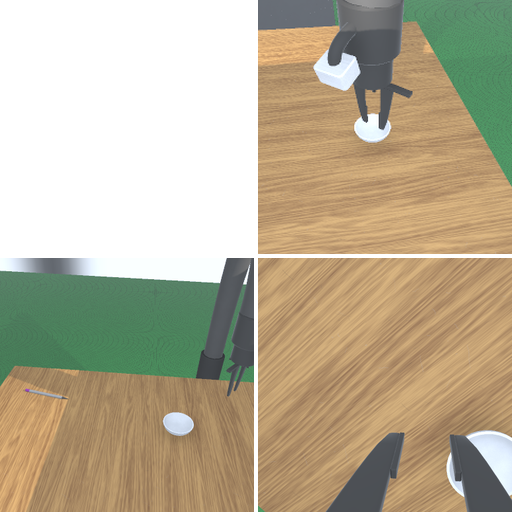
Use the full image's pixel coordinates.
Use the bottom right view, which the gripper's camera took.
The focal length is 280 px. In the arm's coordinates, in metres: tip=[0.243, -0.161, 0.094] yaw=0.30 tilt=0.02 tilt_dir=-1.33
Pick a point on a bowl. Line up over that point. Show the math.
Bowl: at (499, 459)
Where the gripper would land: (429, 373)
Gap right in the picture ≈ 0.081 m
Gap up in the picture ≈ -0.095 m
Picture right, in the arm's axes = (cos(yaw), sin(yaw)) = (cos(0.30), sin(0.30)) = (0.955, 0.296)
Picture up, in the arm's axes = (-sin(yaw), cos(yaw)) = (-0.296, 0.955)
Move = gap right * picture right + gap up * picture up = 0.081 * (0.955, 0.296) + (-0.095) * (-0.296, 0.955) = (0.105, -0.067) m
Goal = tip + move = (0.243, -0.161) + (0.105, -0.067) = (0.348, -0.228) m
Length of the move = sqrt(0.105^2 + (-0.067)^2) = 0.125 m
Already lined up (within 0.02 m)? 0.125 >= 0.02, so no
